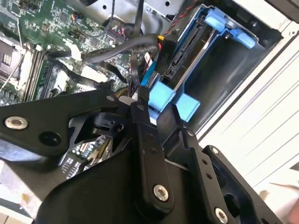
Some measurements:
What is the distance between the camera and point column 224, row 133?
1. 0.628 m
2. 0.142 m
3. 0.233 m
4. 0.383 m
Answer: 4. 0.383 m
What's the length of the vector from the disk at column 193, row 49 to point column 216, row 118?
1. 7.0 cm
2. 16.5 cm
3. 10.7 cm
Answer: 1. 7.0 cm
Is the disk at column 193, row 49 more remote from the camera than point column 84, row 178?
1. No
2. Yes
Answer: 2. Yes
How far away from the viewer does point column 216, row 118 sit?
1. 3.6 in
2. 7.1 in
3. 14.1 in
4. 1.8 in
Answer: 2. 7.1 in
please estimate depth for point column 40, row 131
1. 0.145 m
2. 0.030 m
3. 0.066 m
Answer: 3. 0.066 m
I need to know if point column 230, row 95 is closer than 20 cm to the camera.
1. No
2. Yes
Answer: 2. Yes
